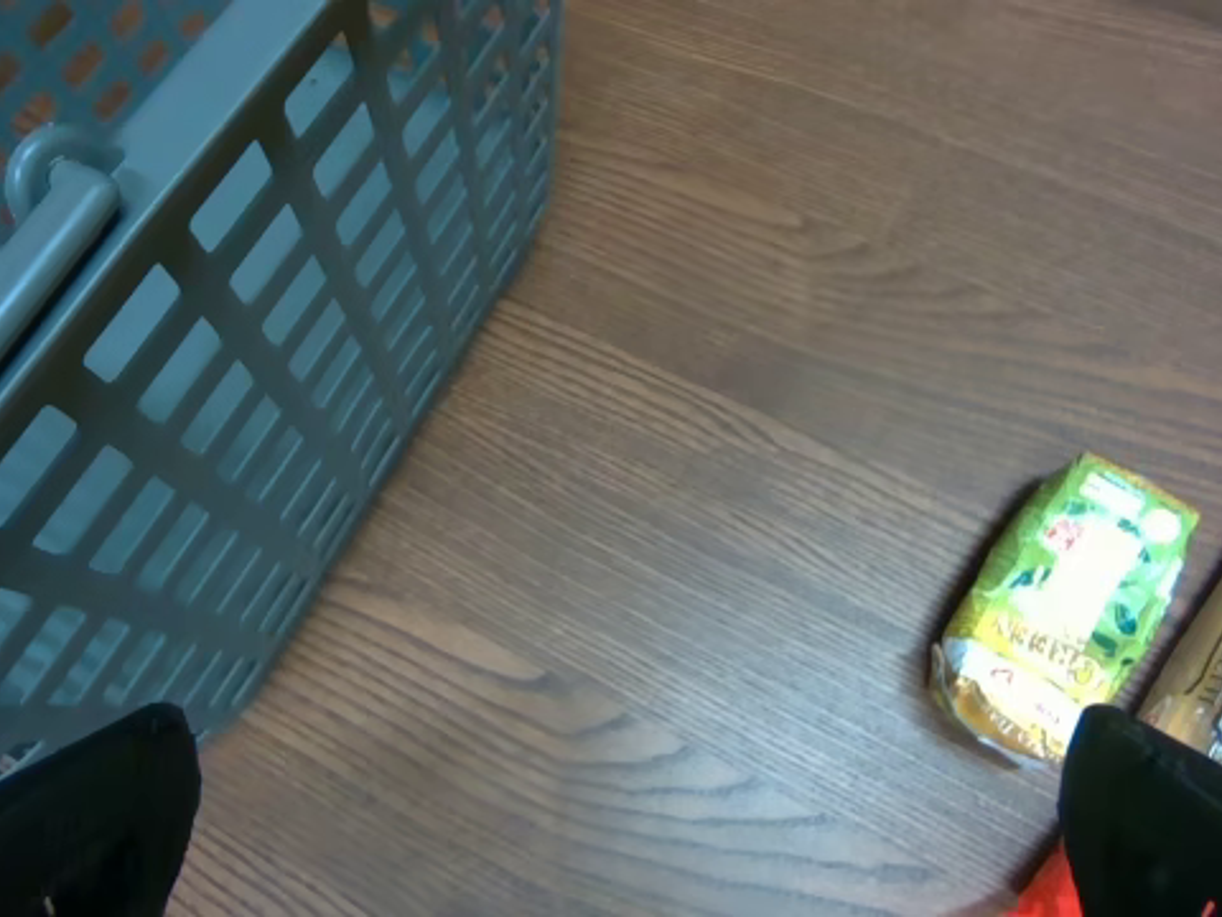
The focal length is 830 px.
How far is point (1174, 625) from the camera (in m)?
0.383
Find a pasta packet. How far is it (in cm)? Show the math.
Location: (1045, 645)
Edge pixels: (983, 742), (1141, 480)
Size in the image = √((1141 - 983)² + (742 - 480)²) = 306 px
Real size ≈ 13.7 cm
Depth = focal length × real size / size in the image = 830 × 13.7 / 306 = 37.2 cm
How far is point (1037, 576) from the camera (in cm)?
35.9
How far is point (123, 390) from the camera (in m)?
0.187
